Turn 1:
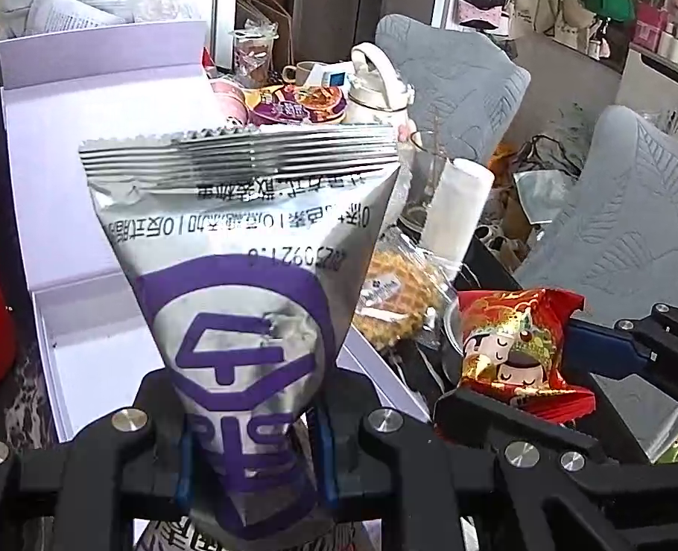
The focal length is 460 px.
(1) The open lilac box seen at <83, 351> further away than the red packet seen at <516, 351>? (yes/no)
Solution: Yes
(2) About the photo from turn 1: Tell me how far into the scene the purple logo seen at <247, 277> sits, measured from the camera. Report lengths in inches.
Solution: 3.0in
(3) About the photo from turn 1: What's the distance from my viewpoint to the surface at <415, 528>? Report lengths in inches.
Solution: 2.4in
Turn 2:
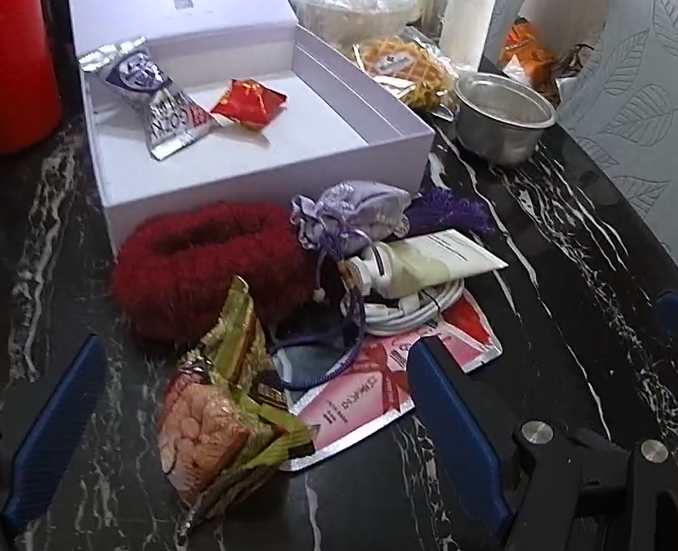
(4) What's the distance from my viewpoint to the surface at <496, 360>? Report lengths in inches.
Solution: 10.1in
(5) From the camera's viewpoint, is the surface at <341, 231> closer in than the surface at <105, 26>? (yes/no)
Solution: Yes
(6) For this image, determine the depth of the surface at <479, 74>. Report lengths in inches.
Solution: 15.3in
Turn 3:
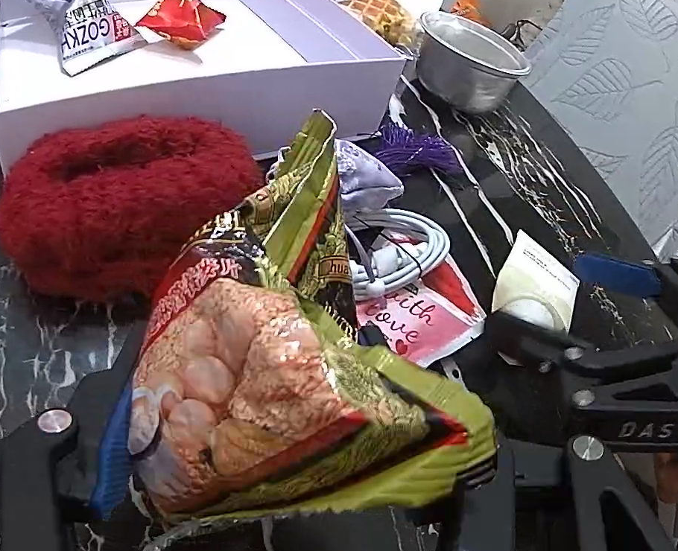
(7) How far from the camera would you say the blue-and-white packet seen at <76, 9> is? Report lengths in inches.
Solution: 8.6in
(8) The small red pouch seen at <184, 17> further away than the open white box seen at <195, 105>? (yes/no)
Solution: Yes
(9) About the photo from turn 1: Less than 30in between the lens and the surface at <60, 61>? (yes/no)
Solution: Yes
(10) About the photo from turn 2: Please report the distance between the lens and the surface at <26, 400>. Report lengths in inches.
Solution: 2.9in
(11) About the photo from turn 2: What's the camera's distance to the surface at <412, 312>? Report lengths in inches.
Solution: 9.6in
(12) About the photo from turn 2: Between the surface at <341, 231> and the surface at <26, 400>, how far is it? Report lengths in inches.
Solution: 7.0in
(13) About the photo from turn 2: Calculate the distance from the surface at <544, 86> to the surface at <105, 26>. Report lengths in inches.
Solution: 78.6in
